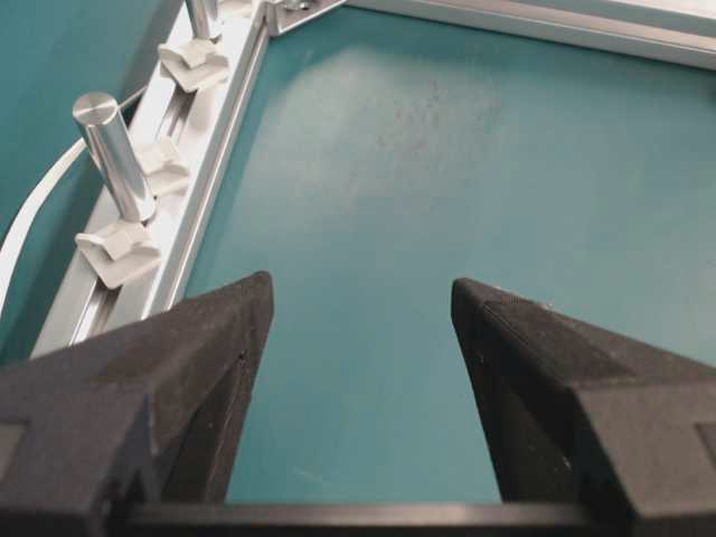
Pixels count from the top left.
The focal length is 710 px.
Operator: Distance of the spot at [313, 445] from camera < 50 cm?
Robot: yes
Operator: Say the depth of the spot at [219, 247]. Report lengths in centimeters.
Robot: About 26.1 cm.
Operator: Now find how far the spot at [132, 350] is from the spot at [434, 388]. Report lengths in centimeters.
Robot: approx 15.1 cm
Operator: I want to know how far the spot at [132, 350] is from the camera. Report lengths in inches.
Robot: The spot at [132, 350] sits about 4.1 in away.
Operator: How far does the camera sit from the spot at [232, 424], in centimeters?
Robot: Looks like 13.6 cm.
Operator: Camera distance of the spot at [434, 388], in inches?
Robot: Around 9.4 in.
